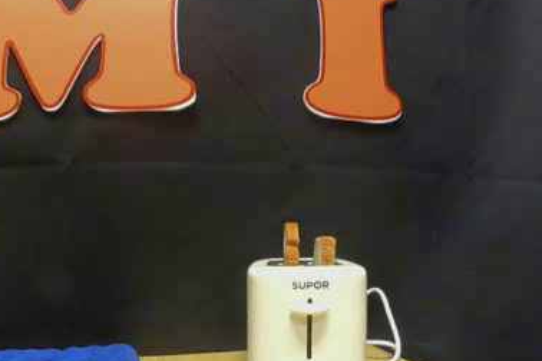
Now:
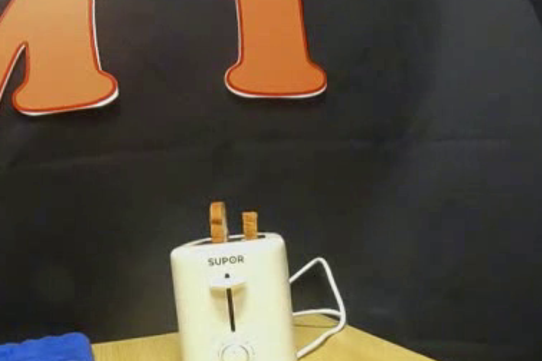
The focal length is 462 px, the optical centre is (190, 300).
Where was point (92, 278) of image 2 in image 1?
[146, 288]
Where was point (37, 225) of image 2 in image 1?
[97, 227]
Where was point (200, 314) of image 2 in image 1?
[275, 338]
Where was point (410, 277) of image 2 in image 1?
[463, 312]
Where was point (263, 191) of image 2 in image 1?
[329, 214]
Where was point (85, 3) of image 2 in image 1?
[168, 2]
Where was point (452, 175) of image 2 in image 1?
[513, 213]
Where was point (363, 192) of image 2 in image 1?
[425, 223]
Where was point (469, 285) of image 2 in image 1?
[519, 325]
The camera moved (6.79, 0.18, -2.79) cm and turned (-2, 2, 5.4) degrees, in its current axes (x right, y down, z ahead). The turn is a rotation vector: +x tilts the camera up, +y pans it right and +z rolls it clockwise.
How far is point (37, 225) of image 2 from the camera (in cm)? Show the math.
Same point in image 1: (97, 227)
Lens distortion: too large to triangulate
Depth by eye ≈ 73.2 cm
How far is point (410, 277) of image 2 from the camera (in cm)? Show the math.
Same point in image 1: (463, 312)
Lens distortion: too large to triangulate
Depth by eye ≈ 82.2 cm
